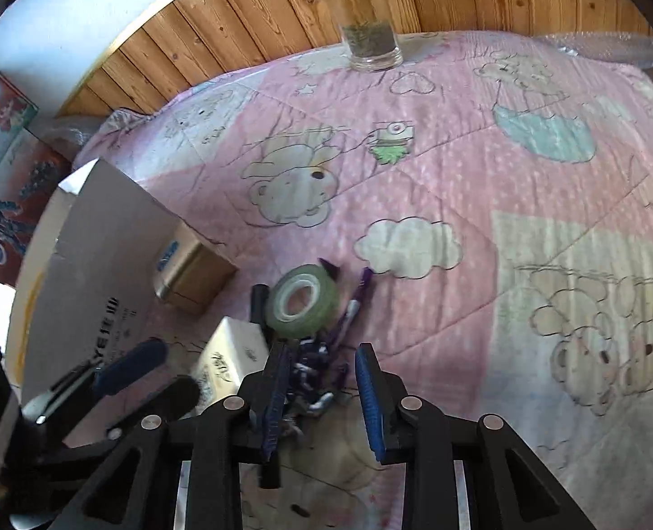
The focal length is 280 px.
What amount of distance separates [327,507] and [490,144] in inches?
11.19

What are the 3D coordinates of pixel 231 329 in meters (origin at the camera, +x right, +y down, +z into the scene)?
(-0.052, 0.035, 0.144)

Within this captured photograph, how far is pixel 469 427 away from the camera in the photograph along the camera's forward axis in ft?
0.220

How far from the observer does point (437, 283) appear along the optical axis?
156mm

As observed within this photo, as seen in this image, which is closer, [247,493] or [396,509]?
[396,509]

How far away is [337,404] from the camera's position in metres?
0.146

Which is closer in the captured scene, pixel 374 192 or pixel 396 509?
pixel 396 509

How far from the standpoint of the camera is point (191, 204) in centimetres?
27.2

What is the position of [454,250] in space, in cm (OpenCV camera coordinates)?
(8.0, -1.0, 16.0)

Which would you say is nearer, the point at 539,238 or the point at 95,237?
the point at 539,238

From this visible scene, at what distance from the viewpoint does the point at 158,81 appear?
0.425 m

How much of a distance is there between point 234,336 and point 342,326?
2.45 inches

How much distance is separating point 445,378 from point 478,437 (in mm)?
74

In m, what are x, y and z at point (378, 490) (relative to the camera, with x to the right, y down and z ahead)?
(0.030, 0.126, 0.116)

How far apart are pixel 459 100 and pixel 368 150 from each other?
0.370 feet

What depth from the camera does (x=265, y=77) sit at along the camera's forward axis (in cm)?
35.3

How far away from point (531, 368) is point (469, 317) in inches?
1.97

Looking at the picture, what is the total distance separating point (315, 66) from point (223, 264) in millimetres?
312

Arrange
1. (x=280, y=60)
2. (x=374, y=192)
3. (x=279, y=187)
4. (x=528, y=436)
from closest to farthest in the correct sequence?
(x=528, y=436) < (x=374, y=192) < (x=279, y=187) < (x=280, y=60)

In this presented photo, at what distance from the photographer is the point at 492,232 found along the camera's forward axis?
155 millimetres

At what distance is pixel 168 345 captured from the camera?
0.680ft

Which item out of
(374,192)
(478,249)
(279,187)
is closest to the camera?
(478,249)

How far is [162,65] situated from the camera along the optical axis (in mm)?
384
